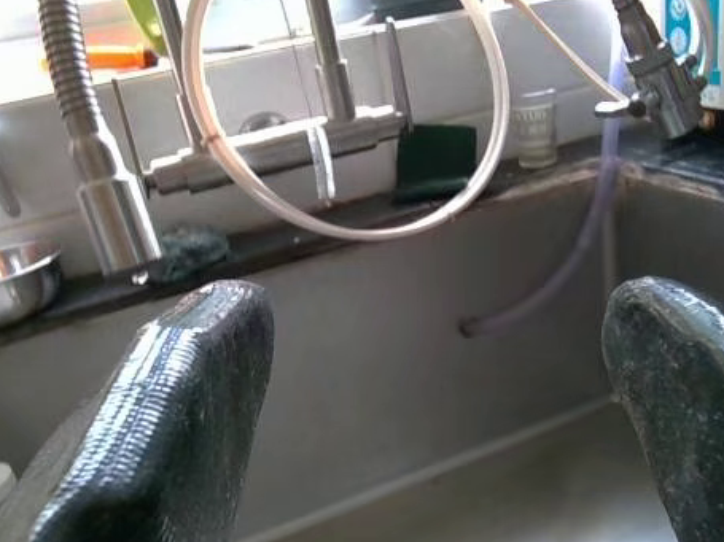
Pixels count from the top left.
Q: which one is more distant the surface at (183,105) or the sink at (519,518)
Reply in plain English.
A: The sink at (519,518) is the more distant one.
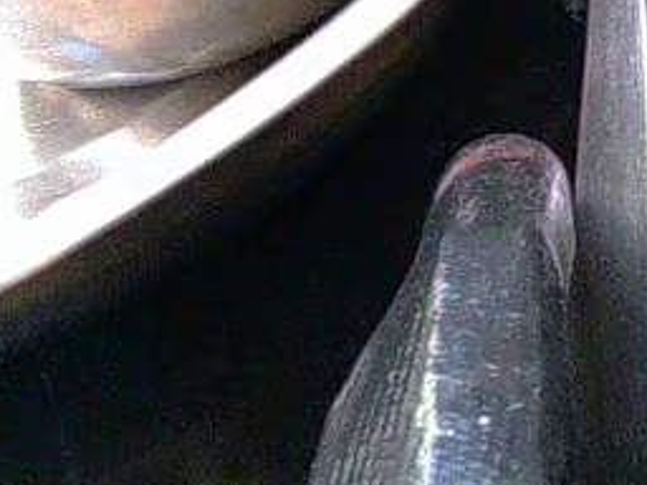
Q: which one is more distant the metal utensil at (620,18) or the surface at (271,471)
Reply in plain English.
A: The surface at (271,471) is the more distant one.
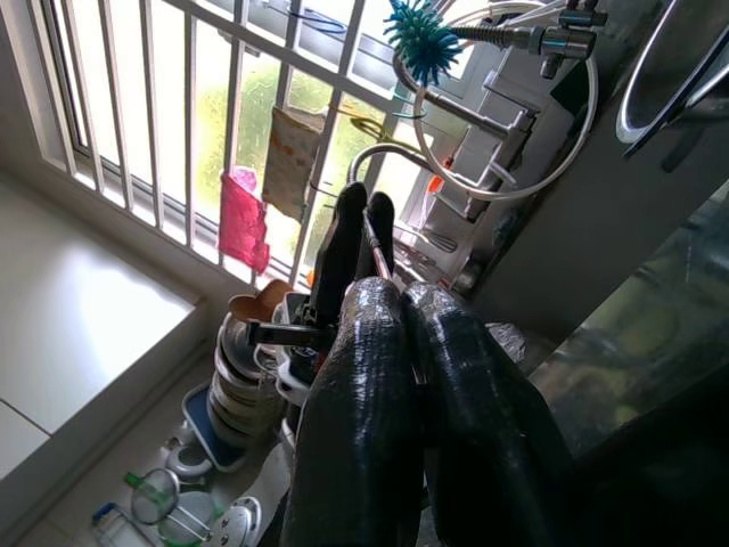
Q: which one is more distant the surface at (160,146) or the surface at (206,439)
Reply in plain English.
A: The surface at (206,439) is the more distant one.
